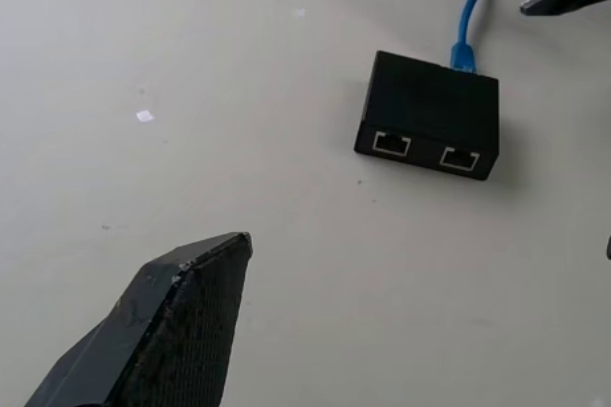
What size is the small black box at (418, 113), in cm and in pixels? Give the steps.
Actual size ~ 5.5 cm
Edge pixels: (366, 101), (499, 132)
Size in the image = sqrt((499 - 366)**2 + (132 - 101)**2) = 137 px
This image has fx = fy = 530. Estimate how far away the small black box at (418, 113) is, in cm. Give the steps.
Depth = focal length * actual size / size in the image = 530 * 5.5 / 137 = 21.3 cm
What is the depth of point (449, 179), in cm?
21.8
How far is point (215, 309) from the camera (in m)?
0.083
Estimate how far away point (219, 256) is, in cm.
8.6
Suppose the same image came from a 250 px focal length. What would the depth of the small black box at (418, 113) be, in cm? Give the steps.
Depth = focal length * actual size / size in the image = 250 * 5.5 / 137 = 10.0 cm
